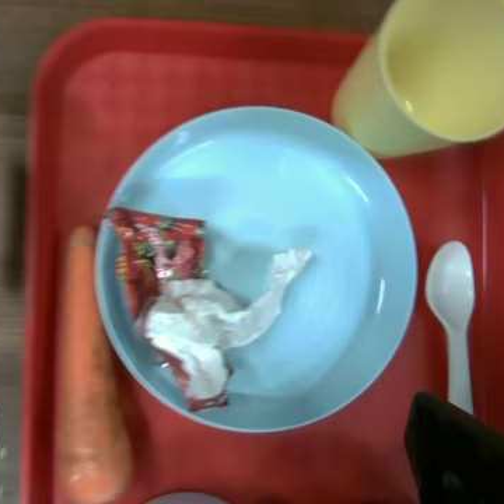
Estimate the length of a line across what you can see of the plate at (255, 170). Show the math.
True span: about 18.4 cm
Edge pixels: (256, 107), (256, 430)
Span in pixels = 430 - 107 = 323 px
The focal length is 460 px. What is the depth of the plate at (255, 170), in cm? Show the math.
Distance from the camera = focal length * true span / span in pixels = 460 * 18.4 / 323 = 26.2 cm
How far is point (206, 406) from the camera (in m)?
0.24
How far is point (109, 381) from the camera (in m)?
0.25
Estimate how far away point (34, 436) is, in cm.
25.1
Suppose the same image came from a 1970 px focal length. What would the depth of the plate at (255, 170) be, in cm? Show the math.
Distance from the camera = focal length * true span / span in pixels = 1970 * 18.4 / 323 = 112.2 cm
